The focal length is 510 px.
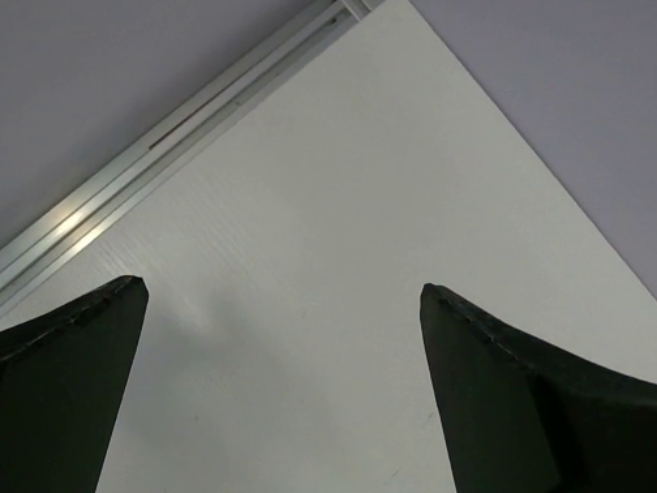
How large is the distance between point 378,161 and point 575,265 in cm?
22.8

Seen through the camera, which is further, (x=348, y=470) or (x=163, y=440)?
(x=348, y=470)

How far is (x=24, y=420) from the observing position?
0.086 m

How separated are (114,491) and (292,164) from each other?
28.2 centimetres

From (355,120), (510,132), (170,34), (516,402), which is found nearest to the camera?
(516,402)

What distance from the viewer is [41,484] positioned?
0.303ft

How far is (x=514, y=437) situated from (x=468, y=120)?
0.449m

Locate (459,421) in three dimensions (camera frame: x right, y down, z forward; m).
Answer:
(0.029, 0.038, 0.115)

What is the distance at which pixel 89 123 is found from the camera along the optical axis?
340 millimetres

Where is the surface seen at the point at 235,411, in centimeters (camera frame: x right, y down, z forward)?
(-7.2, 12.7, 39.3)

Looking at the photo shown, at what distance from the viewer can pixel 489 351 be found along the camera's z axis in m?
0.096

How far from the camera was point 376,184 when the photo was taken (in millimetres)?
455

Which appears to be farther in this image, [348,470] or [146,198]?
[348,470]

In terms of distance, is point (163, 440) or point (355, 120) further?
point (355, 120)

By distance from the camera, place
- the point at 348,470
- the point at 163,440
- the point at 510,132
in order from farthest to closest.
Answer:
the point at 510,132, the point at 348,470, the point at 163,440

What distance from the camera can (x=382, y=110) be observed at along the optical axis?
1.531 ft

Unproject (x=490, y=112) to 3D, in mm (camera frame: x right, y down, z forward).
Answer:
(158, -131, 505)

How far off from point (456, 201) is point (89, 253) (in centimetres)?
32.0

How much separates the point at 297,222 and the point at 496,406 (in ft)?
1.123

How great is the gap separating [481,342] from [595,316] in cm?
48.1

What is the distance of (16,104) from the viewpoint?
25.5 centimetres

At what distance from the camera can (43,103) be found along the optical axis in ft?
0.904

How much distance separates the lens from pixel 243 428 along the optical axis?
1.290 ft
